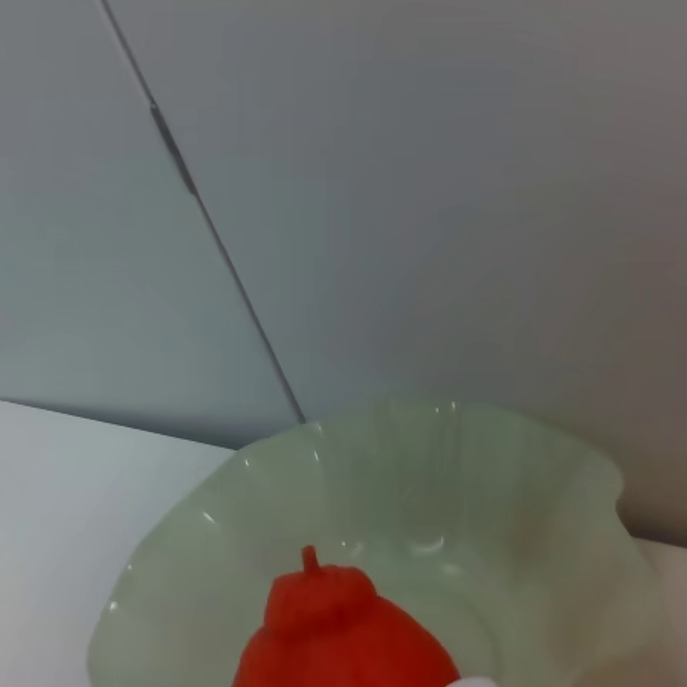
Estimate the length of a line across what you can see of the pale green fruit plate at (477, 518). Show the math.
True span ≈ 21.9 cm
Opposite edges: (138, 548), (635, 548)
Span in the image = 635 - 138 = 497 px
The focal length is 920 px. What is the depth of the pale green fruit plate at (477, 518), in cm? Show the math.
Depth = focal length * true span / span in the image = 920 * 21.9 / 497 = 40.5 cm
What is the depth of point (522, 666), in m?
0.356
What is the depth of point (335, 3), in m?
0.326
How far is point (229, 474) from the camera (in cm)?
46.6
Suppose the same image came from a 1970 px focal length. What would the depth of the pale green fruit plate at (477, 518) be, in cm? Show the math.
Depth = focal length * true span / span in the image = 1970 * 21.9 / 497 = 86.8 cm
